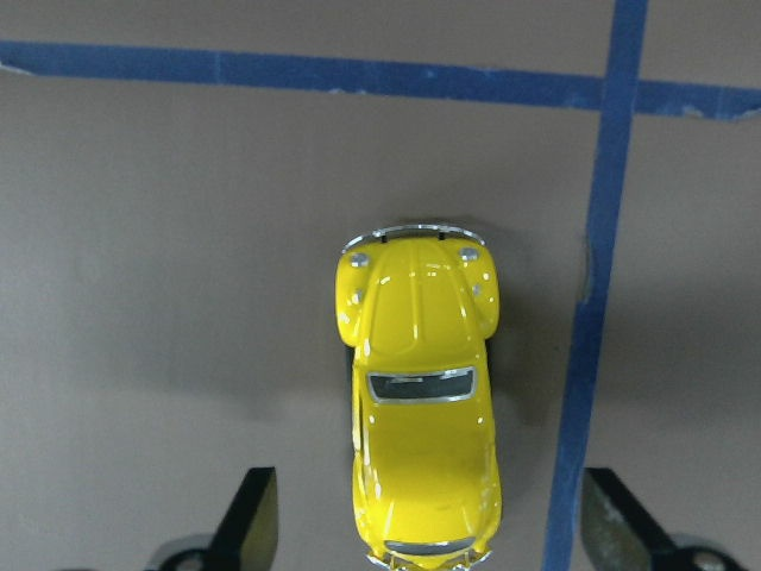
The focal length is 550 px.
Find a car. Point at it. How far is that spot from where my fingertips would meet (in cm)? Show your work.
Where the fingertips would meet: at (426, 485), depth ≈ 16.0 cm
Car: at (416, 284), depth ≈ 15.3 cm
Ahead = object depth − fingertip depth = 15.3 − 16.0 = -0.7 cm
Right of the fingertips ≈ -0.3 cm
Down from the fingertips ≈ -5.8 cm
Total distance = √(ahead² + right² + down²) = √((-0.7)² + (-0.3)² + (-5.8)²) = 5.8 cm
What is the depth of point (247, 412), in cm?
18.8
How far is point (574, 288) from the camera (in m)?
0.180
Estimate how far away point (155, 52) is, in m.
0.168
